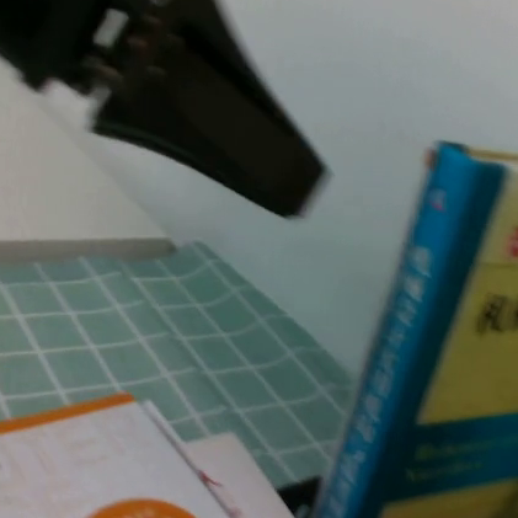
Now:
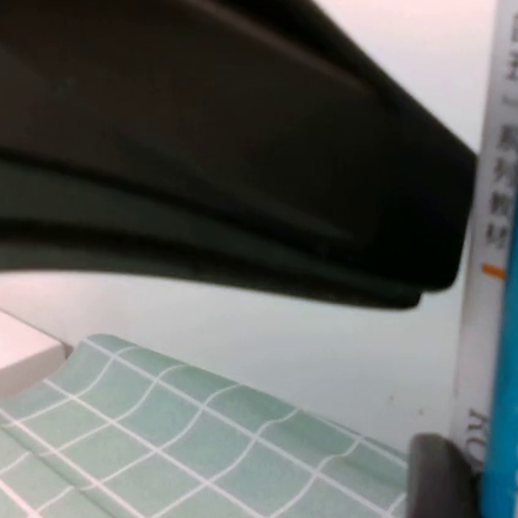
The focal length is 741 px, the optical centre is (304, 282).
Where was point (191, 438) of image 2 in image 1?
[247, 336]
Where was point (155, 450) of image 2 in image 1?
[222, 334]
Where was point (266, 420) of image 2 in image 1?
[300, 345]
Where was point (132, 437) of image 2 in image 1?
[209, 320]
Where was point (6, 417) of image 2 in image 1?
[130, 273]
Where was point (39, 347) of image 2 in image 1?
[150, 235]
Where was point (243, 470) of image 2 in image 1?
[275, 368]
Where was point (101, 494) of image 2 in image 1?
[183, 345]
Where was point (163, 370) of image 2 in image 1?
[239, 286]
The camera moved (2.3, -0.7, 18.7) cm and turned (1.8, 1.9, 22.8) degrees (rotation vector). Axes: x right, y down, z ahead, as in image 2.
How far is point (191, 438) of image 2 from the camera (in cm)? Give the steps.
In image 1: (247, 336)
Lens distortion: small
With the camera's turn undone = (247, 336) rotated by (-1.8, -1.9, -22.8) degrees = (253, 382)
Disparity in x = 253 - 191 = 62 px
Pixels from centre = 253 - 304 = -51 px
Depth = (focal length * move right - pixels from centre * move ahead) / disparity = (741 * 2.3 - (-51) * 18.7) / 62 = (1704.3 - (-953.7)) / 62 = 2658 / 62 = 42.9 cm
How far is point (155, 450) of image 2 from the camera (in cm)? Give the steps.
In image 1: (222, 334)
Lens distortion: small
With the camera's turn undone = (222, 334) rotated by (-1.8, -1.9, -22.8) degrees = (229, 390)
Disparity in x = 229 - 155 = 74 px
Pixels from centre = 229 - 304 = -75 px
Depth = (focal length * move right - pixels from centre * move ahead) / disparity = (741 * 2.3 - (-75) * 18.7) / 74 = (1704.3 - (-1402.5)) / 74 = 3106.8 / 74 = 42.0 cm
